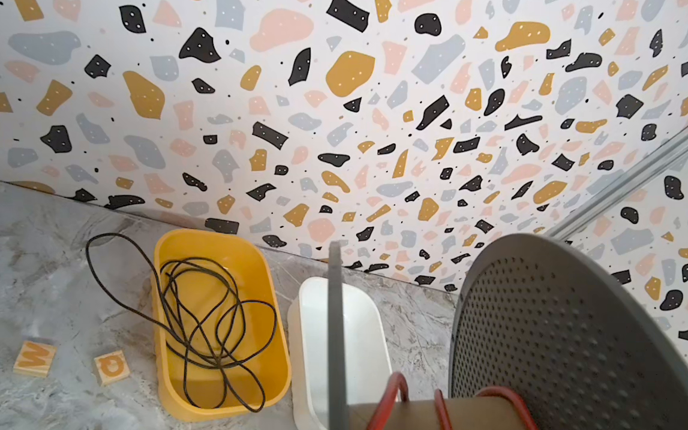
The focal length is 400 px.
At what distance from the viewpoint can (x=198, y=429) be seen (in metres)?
0.48

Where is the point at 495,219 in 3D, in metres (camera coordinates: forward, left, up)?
(0.848, -0.320, -0.014)

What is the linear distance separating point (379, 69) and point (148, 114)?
29.9cm

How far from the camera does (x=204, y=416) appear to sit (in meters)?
0.43

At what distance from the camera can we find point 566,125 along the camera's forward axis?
0.69 m

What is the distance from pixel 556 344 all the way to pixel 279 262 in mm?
642

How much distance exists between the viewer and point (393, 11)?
0.50 metres

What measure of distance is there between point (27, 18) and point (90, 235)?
0.24m

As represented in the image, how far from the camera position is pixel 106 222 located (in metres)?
0.58

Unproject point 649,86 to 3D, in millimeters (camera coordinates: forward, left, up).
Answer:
(669, -494, 189)

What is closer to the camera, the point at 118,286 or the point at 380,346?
the point at 118,286

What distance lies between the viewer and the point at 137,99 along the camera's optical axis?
20.15 inches

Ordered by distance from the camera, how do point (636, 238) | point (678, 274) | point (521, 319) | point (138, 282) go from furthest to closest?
point (636, 238) > point (678, 274) > point (138, 282) > point (521, 319)

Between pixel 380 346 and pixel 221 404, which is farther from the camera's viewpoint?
pixel 380 346

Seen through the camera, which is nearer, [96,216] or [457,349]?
[457,349]

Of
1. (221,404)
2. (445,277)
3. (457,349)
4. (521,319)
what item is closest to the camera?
(521,319)

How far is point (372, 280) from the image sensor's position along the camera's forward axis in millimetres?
852

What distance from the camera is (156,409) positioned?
0.47 meters

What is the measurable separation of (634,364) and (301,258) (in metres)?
0.71

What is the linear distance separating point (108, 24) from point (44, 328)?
318 mm

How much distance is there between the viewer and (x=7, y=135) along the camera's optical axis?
0.51 metres

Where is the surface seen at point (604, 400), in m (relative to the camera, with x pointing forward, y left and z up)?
(0.087, -0.059, -0.040)

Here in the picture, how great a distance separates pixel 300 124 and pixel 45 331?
389mm
